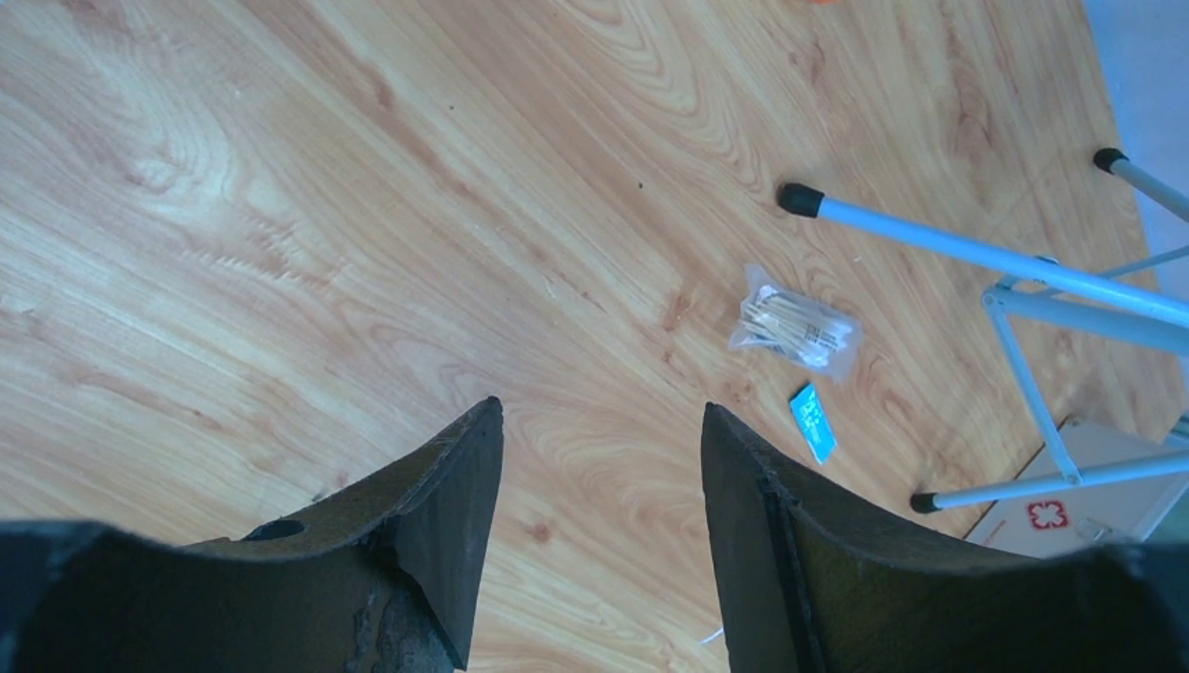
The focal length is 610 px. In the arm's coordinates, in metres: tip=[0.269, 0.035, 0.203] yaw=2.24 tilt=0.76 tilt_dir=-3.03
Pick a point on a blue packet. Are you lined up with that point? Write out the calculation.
Blue packet: pixel (806, 410)
Spot straight below the gripper: (433, 284)
Gap right in the image ≈ 0.277 m
Gap up in the image ≈ -0.119 m
Image right, in the arm's axes = (cos(yaw), sin(yaw)) = (cos(2.24), sin(2.24)) = (-0.620, 0.784)
Image up, in the arm's axes = (-sin(yaw), cos(yaw)) = (-0.784, -0.620)
Move = gap right * image right + gap up * image up = 0.277 * (-0.620, 0.784) + (-0.119) * (-0.784, -0.620) = (-0.078, 0.291) m
Target = tip + move = (0.269, 0.035) + (-0.078, 0.291) = (0.191, 0.326) m
Length of the move = sqrt((-0.078)^2 + 0.291^2) = 0.301 m
Lined up (within 0.02 m)? 0.301 >= 0.02, so no
